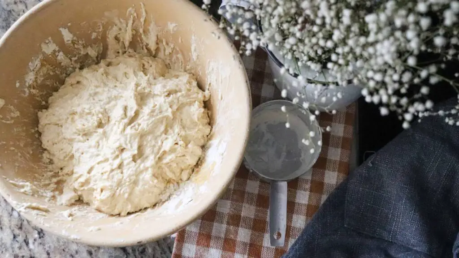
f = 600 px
### What does the measuring cup handle at pixel (x=278, y=212) measure lengthwise? Round it. Use a full sentence.
The longest side of the measuring cup handle at pixel (x=278, y=212) is approximately 7 centimetres.

### In this image, is the metal measuring cup at pixel (x=281, y=153) narrower than 20 centimetres?
yep

### Estimate the measuring cup handle at pixel (x=278, y=212)'s real width, not how big it looks in the image. Round it. Use a full sentence.
A grasp on the measuring cup handle at pixel (x=278, y=212) requires a jaw opening of about 2 centimetres.

### What is the longest dimension of the metal measuring cup at pixel (x=281, y=153)? Round it. Use a full sentence.
The length of the metal measuring cup at pixel (x=281, y=153) is about 16 centimetres.

### Distance of the checkered kitchen towel at pixel (x=253, y=192) relative to the metal measuring cup at pixel (x=281, y=153)? Round it. Use a full sentence.
The real-world distance between the metal measuring cup at pixel (x=281, y=153) and the checkered kitchen towel at pixel (x=253, y=192) is approximately 5 centimetres.

